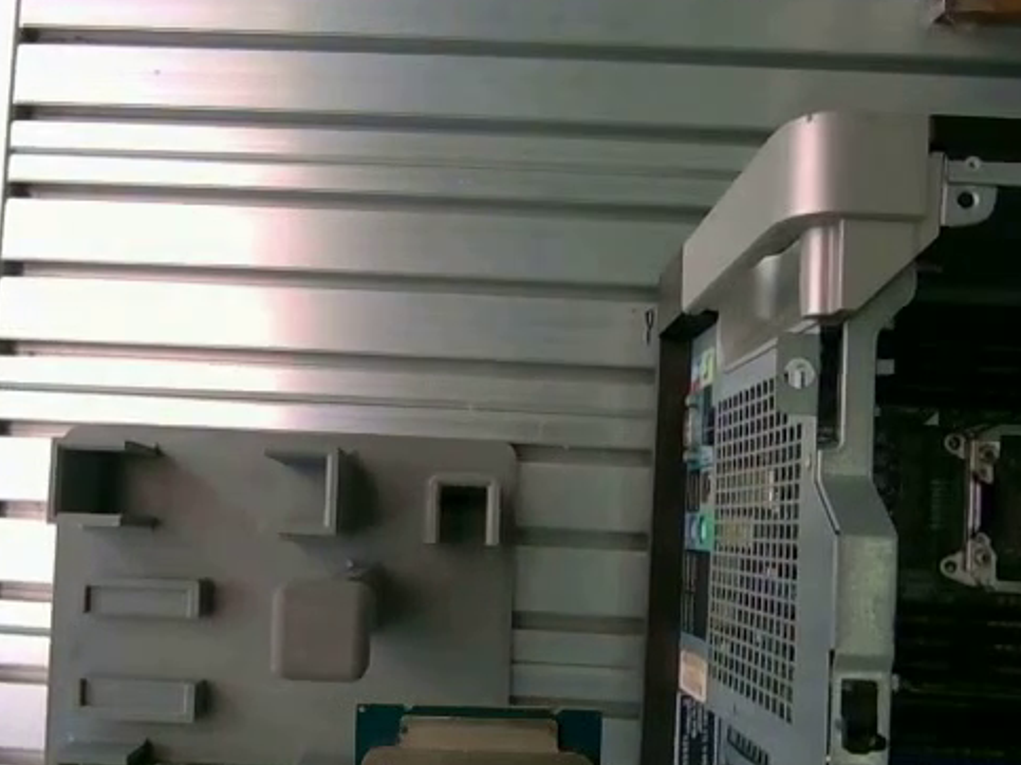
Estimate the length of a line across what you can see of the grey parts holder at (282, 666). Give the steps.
True size ~ 21.5 cm
Edge pixels: (54, 646), (509, 656)
Size in the image = sqrt((509 - 54)**2 + (656 - 646)**2) = 455 px
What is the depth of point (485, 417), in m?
0.41
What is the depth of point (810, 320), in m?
0.25
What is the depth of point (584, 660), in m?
0.40
